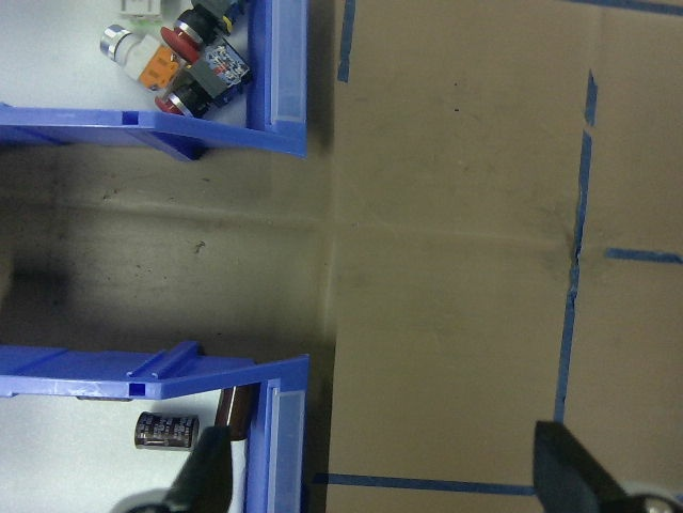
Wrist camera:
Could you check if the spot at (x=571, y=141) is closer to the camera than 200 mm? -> No
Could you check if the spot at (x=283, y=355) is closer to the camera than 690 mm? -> Yes
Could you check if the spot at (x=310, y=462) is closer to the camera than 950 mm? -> Yes
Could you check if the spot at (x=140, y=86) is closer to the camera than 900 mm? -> Yes
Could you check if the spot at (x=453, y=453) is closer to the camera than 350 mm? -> No
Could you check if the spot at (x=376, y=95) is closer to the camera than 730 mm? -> Yes
